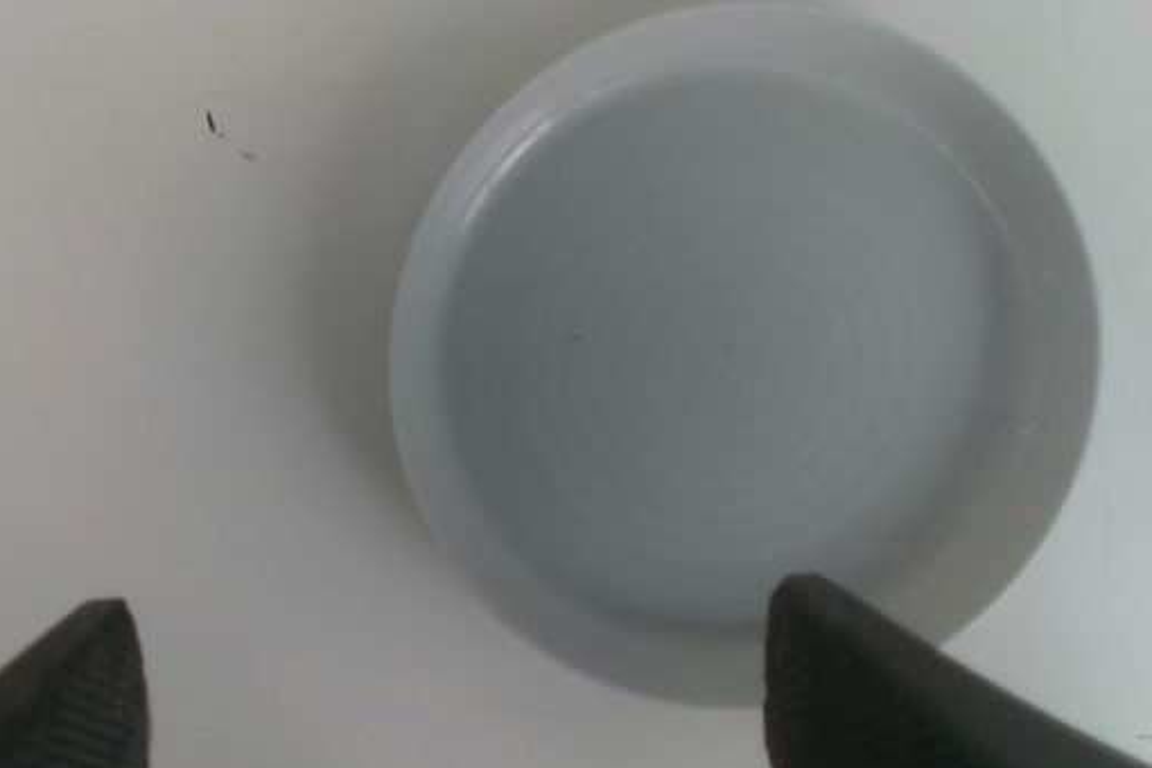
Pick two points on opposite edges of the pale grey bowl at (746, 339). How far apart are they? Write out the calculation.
Real span: about 18.3 cm
Edge pixels: (400, 457), (1077, 239)
Apparent span = sqrt((1077 - 400)^2 + (457 - 239)^2) = 711 px
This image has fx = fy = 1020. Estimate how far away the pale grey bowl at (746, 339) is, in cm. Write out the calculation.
Distance = focal length * real span / apparent span = 1020 * 18.3 / 711 = 26.3 cm
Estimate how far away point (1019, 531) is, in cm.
27.1
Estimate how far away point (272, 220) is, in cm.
27.5
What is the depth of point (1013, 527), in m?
0.271
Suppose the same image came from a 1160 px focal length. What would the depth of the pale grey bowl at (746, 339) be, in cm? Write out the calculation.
Distance = focal length * real span / apparent span = 1160 * 18.3 / 711 = 29.9 cm
